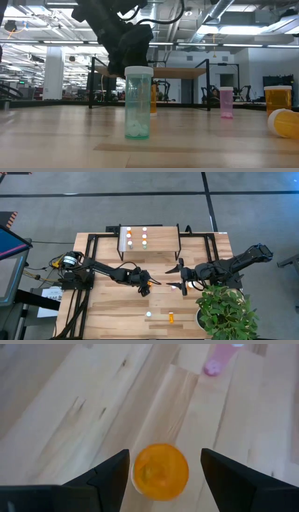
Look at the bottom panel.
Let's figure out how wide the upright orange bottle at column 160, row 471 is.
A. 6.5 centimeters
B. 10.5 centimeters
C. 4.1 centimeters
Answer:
C
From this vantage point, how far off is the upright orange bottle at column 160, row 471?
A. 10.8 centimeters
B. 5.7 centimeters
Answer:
A
